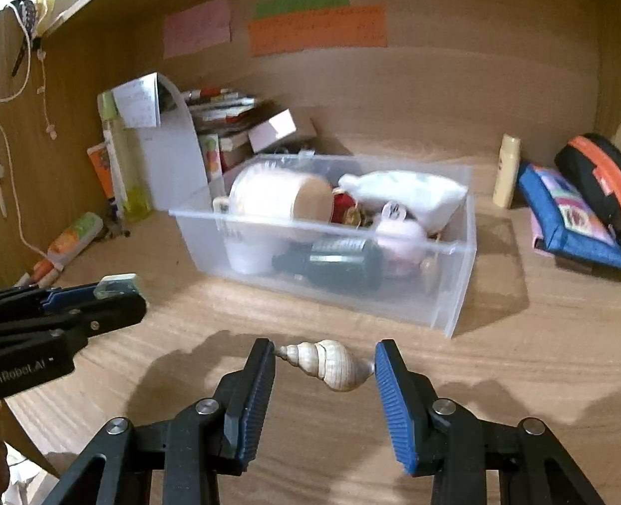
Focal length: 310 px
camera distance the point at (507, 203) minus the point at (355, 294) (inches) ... 5
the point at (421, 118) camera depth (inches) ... 15
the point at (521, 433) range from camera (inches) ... 2
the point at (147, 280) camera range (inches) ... 12
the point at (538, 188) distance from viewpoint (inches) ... 11
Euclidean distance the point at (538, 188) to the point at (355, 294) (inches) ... 10
